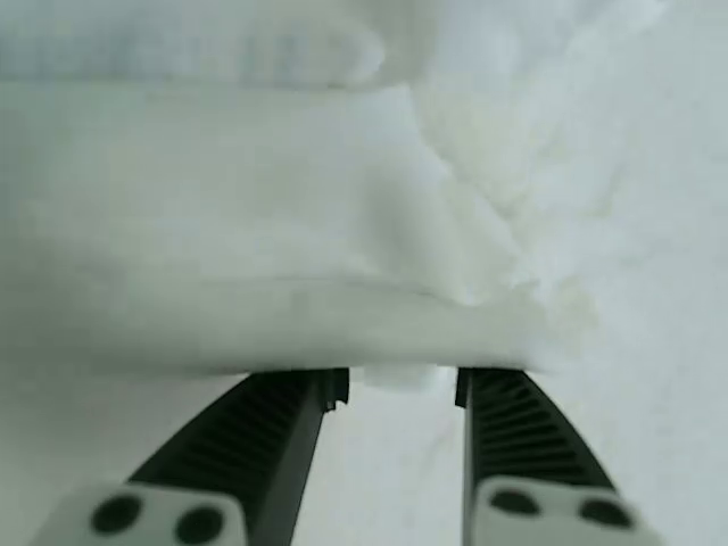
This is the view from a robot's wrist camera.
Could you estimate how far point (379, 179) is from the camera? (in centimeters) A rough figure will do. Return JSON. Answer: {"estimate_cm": 13}
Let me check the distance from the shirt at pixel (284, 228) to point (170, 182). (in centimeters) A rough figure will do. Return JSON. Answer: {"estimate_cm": 3}
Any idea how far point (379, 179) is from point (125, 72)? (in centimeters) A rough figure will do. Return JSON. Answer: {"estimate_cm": 6}
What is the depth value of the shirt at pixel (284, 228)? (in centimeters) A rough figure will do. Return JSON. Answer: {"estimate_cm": 13}
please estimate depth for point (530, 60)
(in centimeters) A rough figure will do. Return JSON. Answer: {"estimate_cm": 12}
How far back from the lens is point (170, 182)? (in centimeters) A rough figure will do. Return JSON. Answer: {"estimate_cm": 13}
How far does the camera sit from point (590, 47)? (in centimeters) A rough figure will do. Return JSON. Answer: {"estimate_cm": 12}
